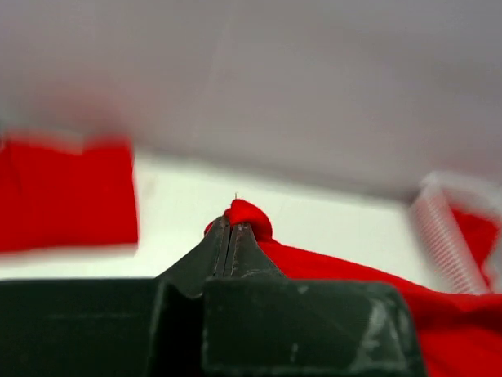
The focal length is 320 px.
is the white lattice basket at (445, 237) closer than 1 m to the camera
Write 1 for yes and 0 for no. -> 1
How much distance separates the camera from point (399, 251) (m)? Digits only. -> 0.775
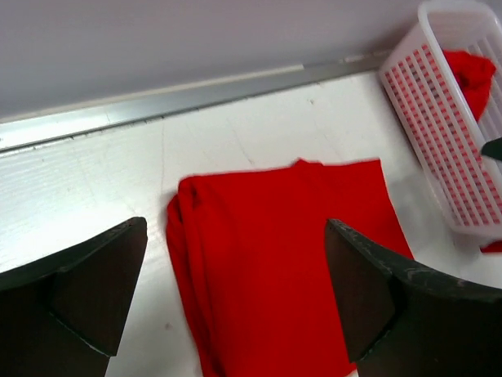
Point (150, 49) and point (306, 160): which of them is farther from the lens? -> point (306, 160)
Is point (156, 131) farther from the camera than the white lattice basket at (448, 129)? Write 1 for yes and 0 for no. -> 0
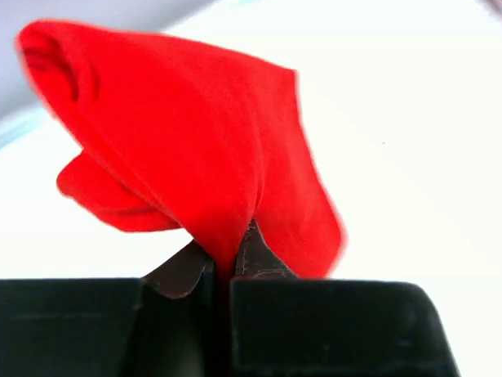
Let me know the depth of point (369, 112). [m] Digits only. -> 0.365
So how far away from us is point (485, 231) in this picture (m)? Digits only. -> 0.356
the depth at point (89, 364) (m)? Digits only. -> 0.030
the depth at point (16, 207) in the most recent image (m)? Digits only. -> 0.326
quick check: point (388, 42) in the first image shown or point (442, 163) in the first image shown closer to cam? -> point (388, 42) in the first image shown
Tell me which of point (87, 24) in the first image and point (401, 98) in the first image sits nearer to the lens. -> point (87, 24) in the first image
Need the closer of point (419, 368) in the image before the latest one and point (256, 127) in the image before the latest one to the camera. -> point (419, 368) in the image before the latest one
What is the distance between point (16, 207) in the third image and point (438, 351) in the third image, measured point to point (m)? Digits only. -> 0.396
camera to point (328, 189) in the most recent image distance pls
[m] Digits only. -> 0.350
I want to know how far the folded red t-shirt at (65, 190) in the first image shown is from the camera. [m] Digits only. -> 0.549
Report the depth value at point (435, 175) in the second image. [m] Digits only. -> 0.469
